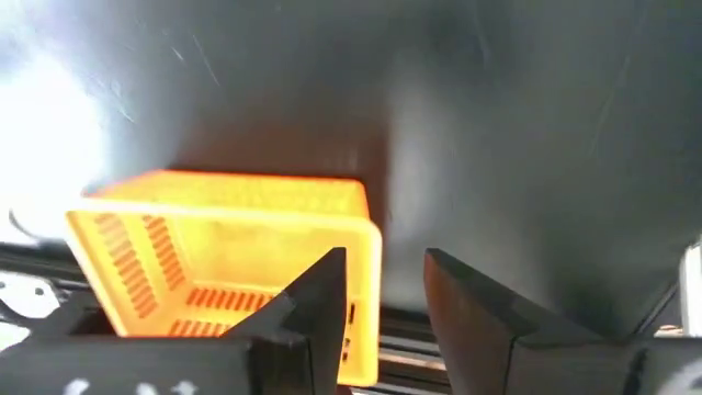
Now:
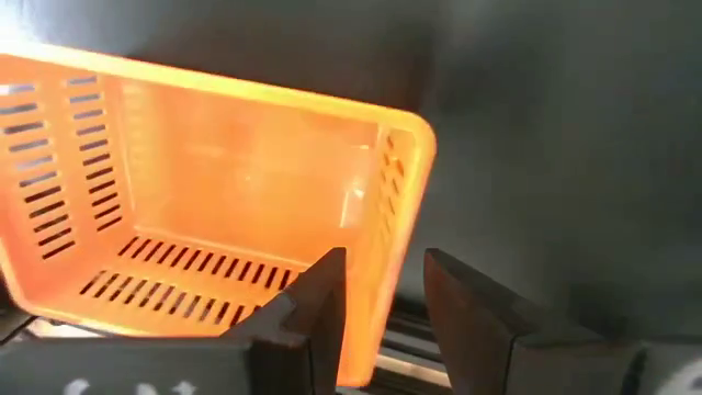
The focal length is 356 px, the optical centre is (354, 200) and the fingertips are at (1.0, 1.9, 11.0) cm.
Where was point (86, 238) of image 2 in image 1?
[162, 297]
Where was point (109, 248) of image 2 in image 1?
[179, 301]
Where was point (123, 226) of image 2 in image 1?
[186, 282]
